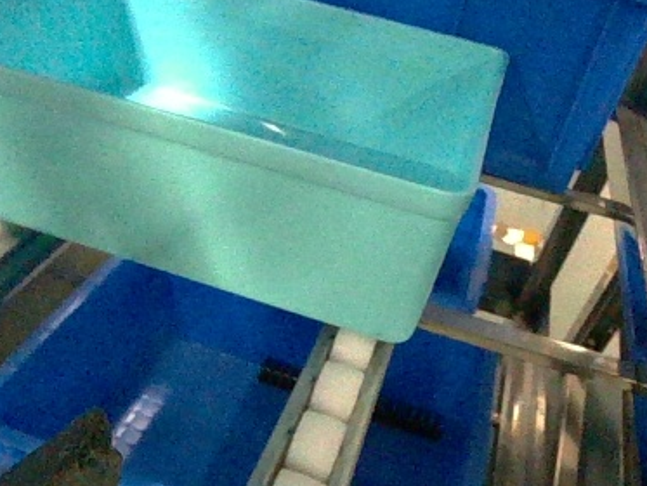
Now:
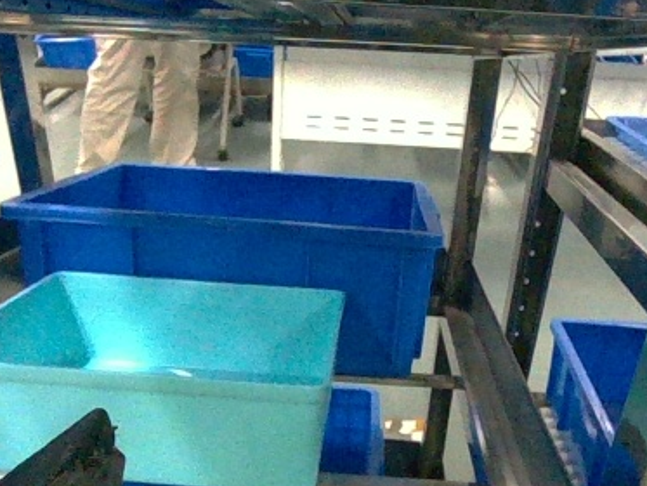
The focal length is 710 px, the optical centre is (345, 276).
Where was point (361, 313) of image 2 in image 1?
[524, 90]
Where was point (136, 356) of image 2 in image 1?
[200, 92]
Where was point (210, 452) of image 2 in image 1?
[272, 255]
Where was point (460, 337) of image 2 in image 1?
[635, 153]
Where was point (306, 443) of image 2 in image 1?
[416, 274]
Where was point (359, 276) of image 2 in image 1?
[536, 32]
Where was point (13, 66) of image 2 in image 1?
out of view
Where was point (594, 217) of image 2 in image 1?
out of view
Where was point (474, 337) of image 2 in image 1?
out of view
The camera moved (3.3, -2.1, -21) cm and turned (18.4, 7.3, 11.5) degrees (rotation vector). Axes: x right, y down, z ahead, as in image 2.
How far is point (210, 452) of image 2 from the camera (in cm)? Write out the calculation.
In image 1: (272, 255)
Lens distortion: small
With the camera's turn undone = (272, 255) rotated by (-18.4, -7.3, -11.5) degrees = (194, 516)
Shift in y = 516 - 452 = 64 px
Pixels from centre = 516 - 276 = 240 px
Depth = (focal length × move down - pixels from centre × move ahead) / shift = (710 × (-2.1) - 240 × (-21)) / 64 = (-1491 - (-5040)) / 64 = 3549 / 64 = 55.5 cm
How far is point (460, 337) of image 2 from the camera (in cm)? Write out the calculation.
In image 1: (635, 153)
Lens distortion: small
With the camera's turn undone = (635, 153) rotated by (-18.4, -7.3, -11.5) degrees = (525, 338)
Shift in x = 525 - 460 = 65 px
Pixels from centre = 525 - 345 = 180 px
Depth = (focal length × move right - pixels from centre × move ahead) / shift = (710 × 3.3 - 180 × (-21)) / 65 = (2343 - (-3780)) / 65 = 6123 / 65 = 94.2 cm
